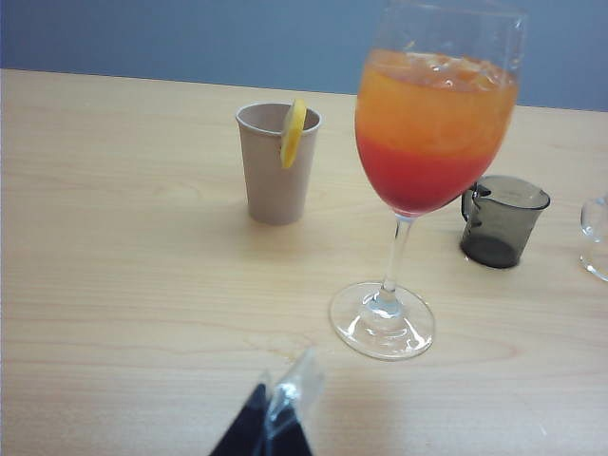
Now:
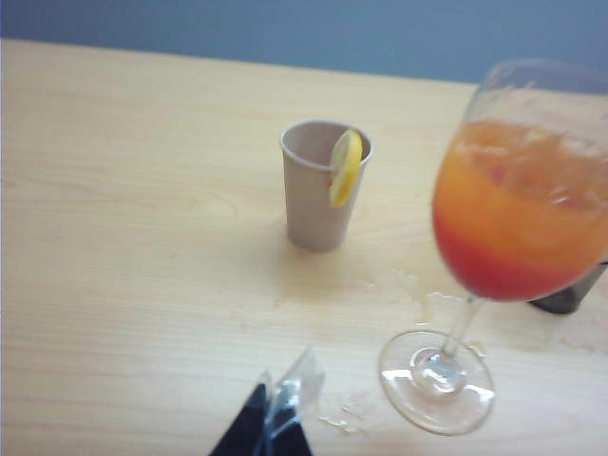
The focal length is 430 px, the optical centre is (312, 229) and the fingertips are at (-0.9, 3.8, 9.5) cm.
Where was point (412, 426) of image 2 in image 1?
[361, 355]
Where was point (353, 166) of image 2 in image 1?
[297, 124]
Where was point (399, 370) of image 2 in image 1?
[348, 312]
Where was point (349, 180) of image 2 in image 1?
[294, 136]
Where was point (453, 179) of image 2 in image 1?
[368, 89]
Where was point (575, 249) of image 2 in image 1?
[478, 134]
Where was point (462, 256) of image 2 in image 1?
[382, 165]
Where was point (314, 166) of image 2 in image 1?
[266, 132]
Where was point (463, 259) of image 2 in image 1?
[384, 168]
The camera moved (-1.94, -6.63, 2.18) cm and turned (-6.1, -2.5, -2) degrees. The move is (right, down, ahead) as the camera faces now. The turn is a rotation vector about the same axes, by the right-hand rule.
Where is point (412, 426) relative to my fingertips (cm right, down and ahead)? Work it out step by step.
Same point in image 1: (361, 355)
Lens distortion: small
Without the rotation = (361, 355) rotated by (6.1, 2.5, 2) degrees = (375, 309)
Disparity in y = 309 - 426 = -117 px
Pixels from centre = 309 - 229 = 80 px
Depth = (focal length · move down - pixels from centre · move ahead) / disparity = (430 · (-6.63) - 80 · 2.18) / (-117) = (-2850.9 - 174.4) / (-117) = -3025.3 / (-117) = 25.9 cm
Right of the camera = (x - centre x) · depth / focal length = (412 - 312) · 25.9 / 430 = 6.0 cm
Down from the camera = (y - centre y) · depth / focal length = (426 - 229) · 25.9 / 430 = 11.9 cm
Offset = (right, down, depth) - fingertips = (6.0, 11.9, 25.9) - (-0.9, 3.8, 9.5) = (6.9, 8.1, 16.4) cm
Would the fingertips close on that exact spot? no
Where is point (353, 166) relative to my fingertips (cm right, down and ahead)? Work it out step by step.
Same point in image 1: (297, 124)
Lens distortion: small
Without the rotation = (297, 124) rotated by (6.1, 2.5, 2) degrees = (320, 74)
Disparity in y = 74 - 166 = -92 px
Pixels from centre = 74 - 229 = -155 px
Depth = (focal length · move down - pixels from centre · move ahead) / disparity = (430 · (-6.63) - (-155) · 2.18) / (-92) = (-2850.9 - (-337.9)) / (-92) = -2513 / (-92) = 27.3 cm
Right of the camera = (x - centre x) · depth / focal length = (353 - 312) · 27.3 / 430 = 2.6 cm
Down from the camera = (y - centre y) · depth / focal length = (166 - 229) · 27.3 / 430 = -4.0 cm
Offset = (right, down, depth) - fingertips = (2.6, -4.0, 27.3) - (-0.9, 3.8, 9.5) = (3.5, -7.8, 17.8) cm
Would the fingertips close on that exact spot? no
